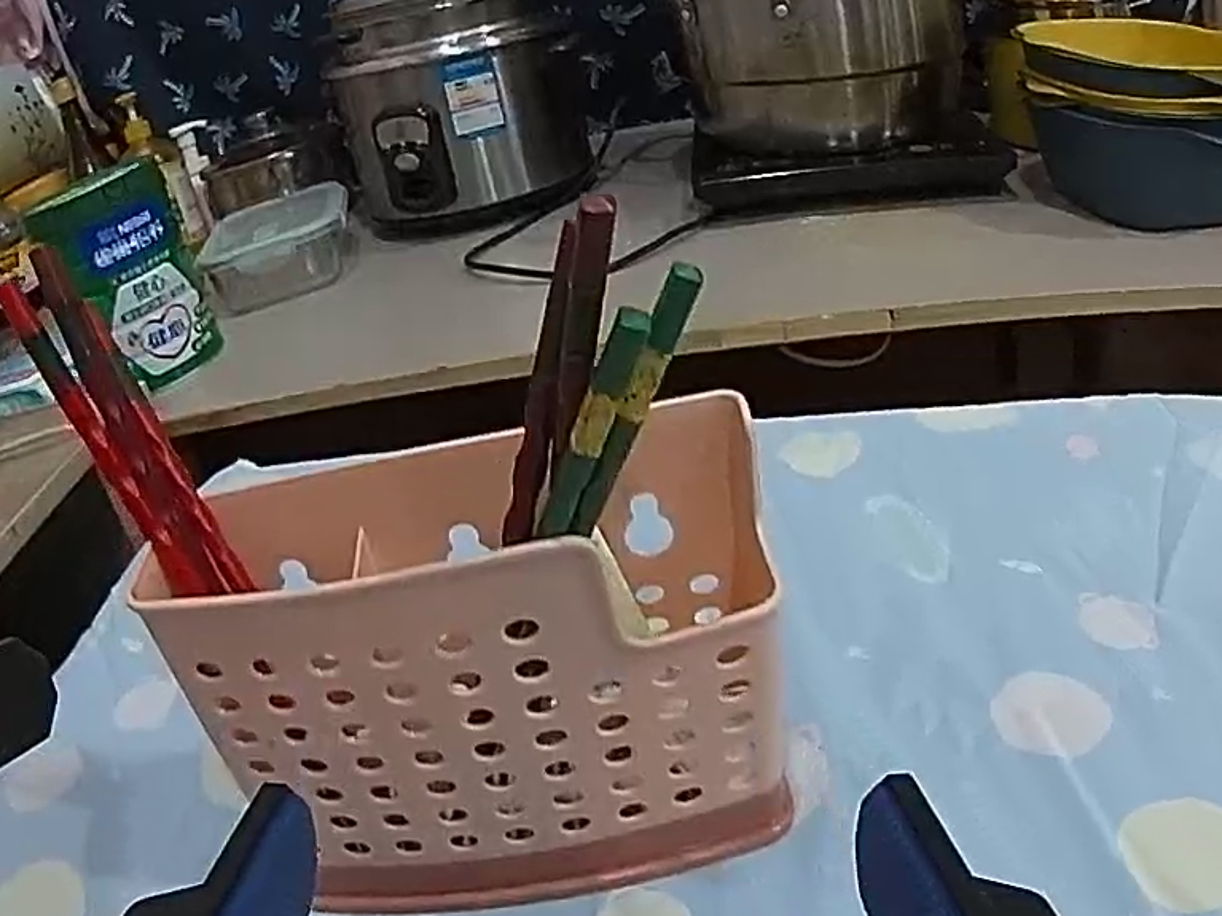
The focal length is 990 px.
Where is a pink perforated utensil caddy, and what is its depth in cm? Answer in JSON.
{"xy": [486, 693], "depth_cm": 27.9}
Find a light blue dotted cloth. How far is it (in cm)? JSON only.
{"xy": [1139, 693], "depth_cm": 34.6}
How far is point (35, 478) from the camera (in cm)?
62.2
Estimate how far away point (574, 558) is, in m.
0.254
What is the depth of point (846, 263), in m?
0.692
